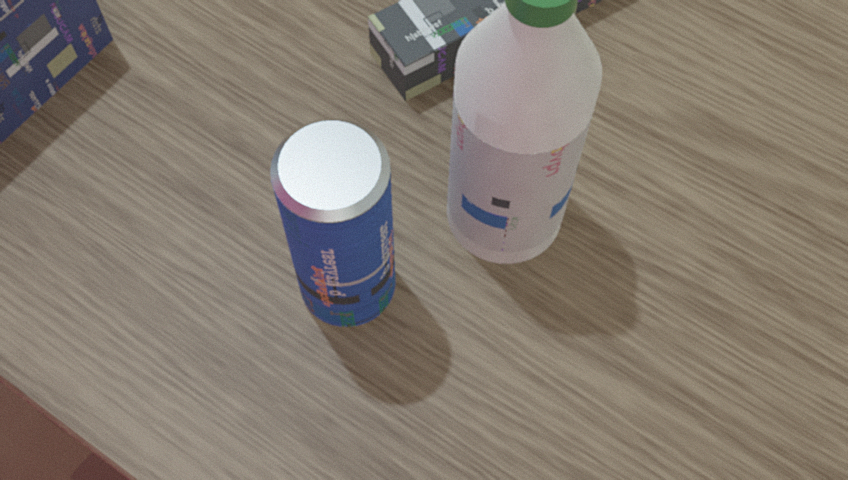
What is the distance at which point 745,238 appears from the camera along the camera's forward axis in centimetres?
57.6

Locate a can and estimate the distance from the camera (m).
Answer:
[337,218], 0.432 m

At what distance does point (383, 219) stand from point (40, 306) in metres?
0.220

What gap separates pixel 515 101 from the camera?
0.434m

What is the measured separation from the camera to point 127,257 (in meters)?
0.568

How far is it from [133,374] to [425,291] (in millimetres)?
164

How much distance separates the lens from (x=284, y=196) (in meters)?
0.436

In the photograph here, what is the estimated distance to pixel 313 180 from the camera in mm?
437

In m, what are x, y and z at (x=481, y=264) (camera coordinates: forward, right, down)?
(0.567, 0.033, 0.014)

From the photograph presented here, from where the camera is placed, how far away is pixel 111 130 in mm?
604

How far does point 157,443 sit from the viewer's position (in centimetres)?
52.1

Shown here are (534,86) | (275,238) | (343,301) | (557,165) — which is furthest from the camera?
(275,238)

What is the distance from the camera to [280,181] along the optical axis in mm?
437

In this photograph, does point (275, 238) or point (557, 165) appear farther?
point (275, 238)

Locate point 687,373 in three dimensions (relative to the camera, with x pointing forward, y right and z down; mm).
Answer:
(540, 142, 72)

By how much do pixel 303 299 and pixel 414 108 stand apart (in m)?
0.144

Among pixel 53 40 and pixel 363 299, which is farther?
pixel 53 40

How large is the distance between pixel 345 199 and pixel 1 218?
25.5 cm
